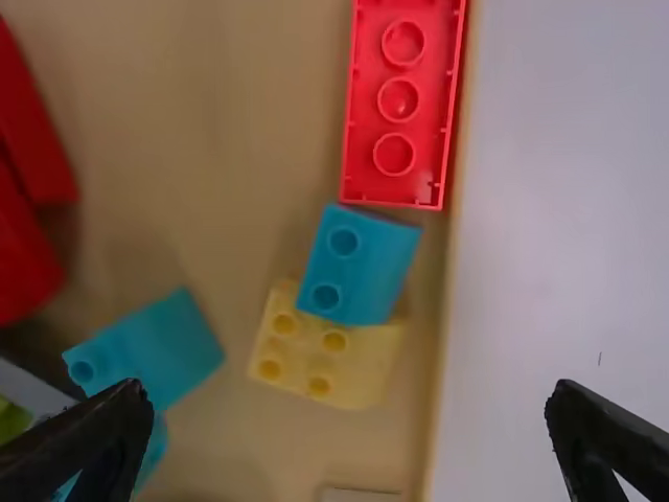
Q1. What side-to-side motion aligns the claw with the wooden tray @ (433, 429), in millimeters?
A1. 34 mm to the right.

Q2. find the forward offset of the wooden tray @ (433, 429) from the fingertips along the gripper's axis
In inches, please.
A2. 1.6 in.

